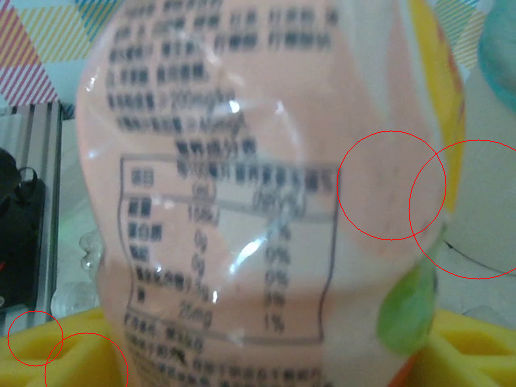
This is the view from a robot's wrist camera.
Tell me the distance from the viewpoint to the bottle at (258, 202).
2.1in
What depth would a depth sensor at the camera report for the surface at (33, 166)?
19.4in
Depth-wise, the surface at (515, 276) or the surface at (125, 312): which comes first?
The surface at (125, 312)
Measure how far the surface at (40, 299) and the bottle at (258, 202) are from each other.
16.2in
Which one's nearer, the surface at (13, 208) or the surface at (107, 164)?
The surface at (107, 164)
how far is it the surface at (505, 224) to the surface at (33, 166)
25.5in
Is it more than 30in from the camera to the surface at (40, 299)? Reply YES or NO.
NO
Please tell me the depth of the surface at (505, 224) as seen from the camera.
13.7in
